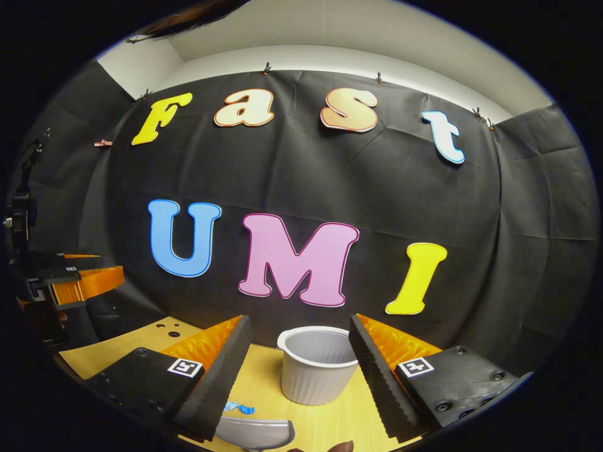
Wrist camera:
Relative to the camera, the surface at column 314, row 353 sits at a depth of 48.9 cm.
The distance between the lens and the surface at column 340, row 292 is 59.2 cm.
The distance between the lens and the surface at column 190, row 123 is 63.0 cm.
